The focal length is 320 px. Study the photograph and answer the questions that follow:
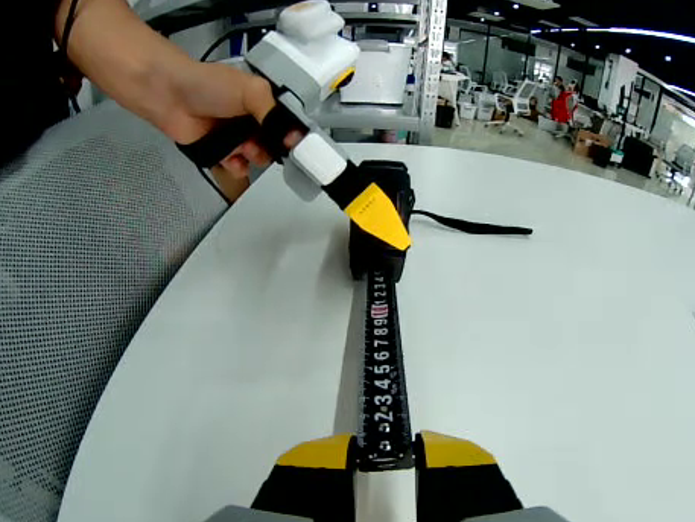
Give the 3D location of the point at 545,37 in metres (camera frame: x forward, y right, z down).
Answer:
(4.047, 3.443, -4.302)

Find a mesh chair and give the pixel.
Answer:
(34, 317)

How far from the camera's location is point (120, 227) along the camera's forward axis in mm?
258

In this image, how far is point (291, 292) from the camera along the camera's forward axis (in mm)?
260

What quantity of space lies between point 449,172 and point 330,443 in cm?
46.7

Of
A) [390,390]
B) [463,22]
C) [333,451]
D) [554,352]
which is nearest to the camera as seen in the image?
[333,451]

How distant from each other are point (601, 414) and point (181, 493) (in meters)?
0.270

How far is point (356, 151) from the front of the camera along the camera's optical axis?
55.6cm

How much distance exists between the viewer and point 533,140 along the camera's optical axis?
143.28 inches

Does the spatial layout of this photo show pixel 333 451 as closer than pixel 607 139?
Yes

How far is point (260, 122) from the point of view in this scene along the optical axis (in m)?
0.210

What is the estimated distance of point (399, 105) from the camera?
1.157m

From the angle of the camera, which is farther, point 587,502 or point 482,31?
point 482,31

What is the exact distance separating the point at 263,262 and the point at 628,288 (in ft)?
1.263

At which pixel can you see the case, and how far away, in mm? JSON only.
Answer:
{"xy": [377, 261], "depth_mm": 238}

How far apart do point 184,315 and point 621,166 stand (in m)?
5.246

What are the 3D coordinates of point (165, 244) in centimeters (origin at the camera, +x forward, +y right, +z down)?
(31.1, -20.0, -2.1)

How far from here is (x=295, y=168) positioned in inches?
8.70

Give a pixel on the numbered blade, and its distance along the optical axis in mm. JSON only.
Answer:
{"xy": [382, 362], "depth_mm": 151}

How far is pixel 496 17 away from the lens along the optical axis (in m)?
4.174
